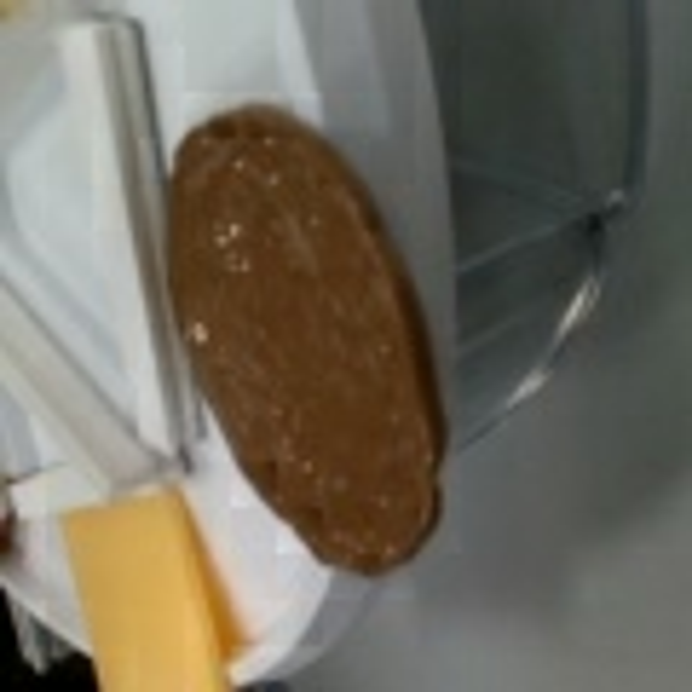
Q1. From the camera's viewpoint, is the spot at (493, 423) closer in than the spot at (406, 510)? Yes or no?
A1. no

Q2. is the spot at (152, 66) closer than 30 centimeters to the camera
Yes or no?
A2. yes

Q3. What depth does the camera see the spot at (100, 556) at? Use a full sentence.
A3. From the lens, the spot at (100, 556) is about 22.0 centimeters away.

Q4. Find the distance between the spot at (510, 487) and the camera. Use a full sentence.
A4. The spot at (510, 487) appears at a camera distance of 25.3 centimeters.

